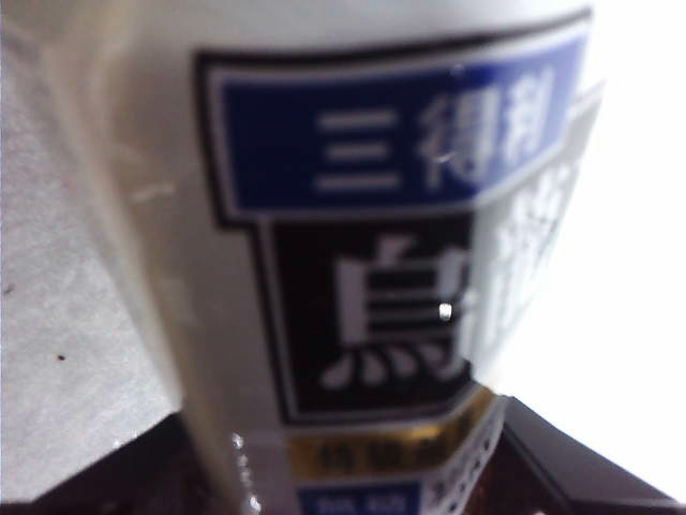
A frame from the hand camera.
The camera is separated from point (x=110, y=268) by 252 millimeters.
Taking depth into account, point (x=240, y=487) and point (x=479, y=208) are 69 millimeters apart.
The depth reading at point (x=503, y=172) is 133 millimeters.
